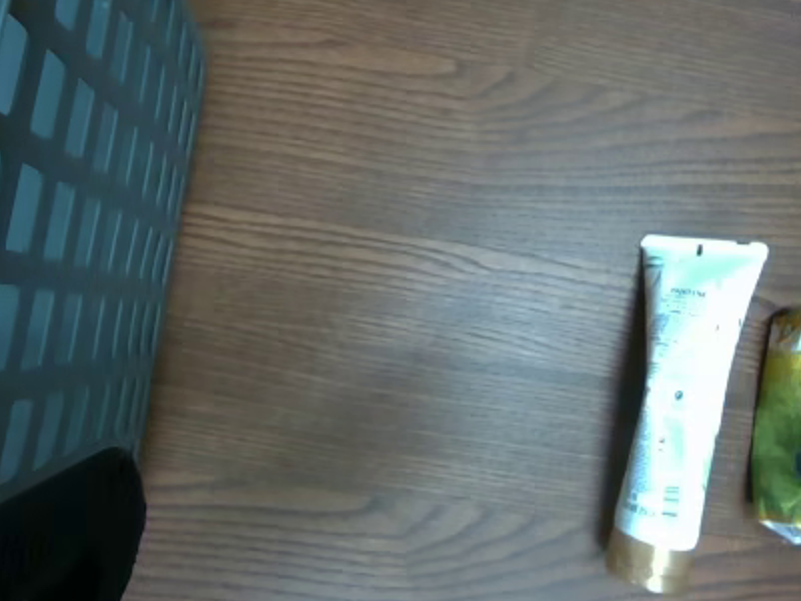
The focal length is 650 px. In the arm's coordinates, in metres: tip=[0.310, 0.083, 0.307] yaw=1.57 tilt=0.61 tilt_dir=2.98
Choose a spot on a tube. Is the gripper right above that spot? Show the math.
Tube: at (699, 271)
Going straight down, the gripper lands at: (413, 381)
Offset right in the image ~ 0.172 m
Offset up in the image ~ 0.070 m
Image right, in the arm's axes = (cos(yaw), sin(yaw)) = (cos(1.57), sin(1.57)) = (0.001, 1.000)
Image up, in the arm's axes = (-sin(yaw), cos(yaw)) = (-1.000, 0.001)
Move = offset right * image right + offset up * image up = 0.172 * (0.001, 1.000) + 0.070 * (-1.000, 0.001) = (-0.070, 0.172) m
New position = tip + move = (0.310, 0.083) + (-0.070, 0.172) = (0.240, 0.255) m
Length of the move = sqrt((-0.070)**2 + 0.172**2) = 0.186 m
Lined up (within 0.02 m)? 0.186 >= 0.02, so no
